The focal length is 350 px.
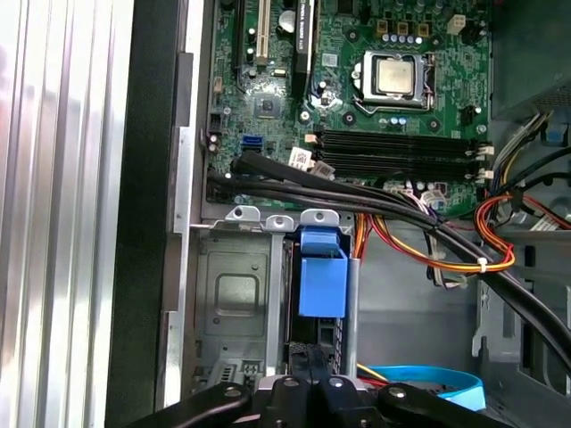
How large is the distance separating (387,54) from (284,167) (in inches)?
6.27

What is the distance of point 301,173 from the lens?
0.746ft

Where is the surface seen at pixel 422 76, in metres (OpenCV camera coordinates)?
(0.119, -0.124, 0.305)

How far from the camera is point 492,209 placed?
292 mm

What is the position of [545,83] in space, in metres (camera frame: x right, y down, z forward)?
(0.192, -0.100, 0.258)

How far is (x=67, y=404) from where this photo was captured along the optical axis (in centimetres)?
30.1

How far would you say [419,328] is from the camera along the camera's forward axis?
0.314 meters

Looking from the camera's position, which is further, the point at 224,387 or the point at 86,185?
the point at 86,185

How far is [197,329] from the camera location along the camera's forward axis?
0.299 m

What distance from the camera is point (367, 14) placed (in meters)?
0.307

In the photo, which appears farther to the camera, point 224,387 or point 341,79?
point 341,79

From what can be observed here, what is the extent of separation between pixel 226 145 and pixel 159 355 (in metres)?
0.195

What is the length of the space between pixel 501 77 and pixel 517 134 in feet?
0.175

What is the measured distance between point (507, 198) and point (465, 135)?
0.069m

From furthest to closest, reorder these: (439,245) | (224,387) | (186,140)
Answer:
1. (439,245)
2. (186,140)
3. (224,387)

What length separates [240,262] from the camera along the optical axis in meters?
0.306

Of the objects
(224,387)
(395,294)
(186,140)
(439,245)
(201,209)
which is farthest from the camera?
(395,294)

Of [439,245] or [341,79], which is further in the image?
[341,79]

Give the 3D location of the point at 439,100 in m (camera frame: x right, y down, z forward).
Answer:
(0.135, -0.104, 0.309)

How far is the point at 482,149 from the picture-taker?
29.2 cm

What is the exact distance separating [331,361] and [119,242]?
10.4 cm

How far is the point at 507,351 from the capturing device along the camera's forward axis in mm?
258

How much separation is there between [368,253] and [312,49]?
0.571 ft
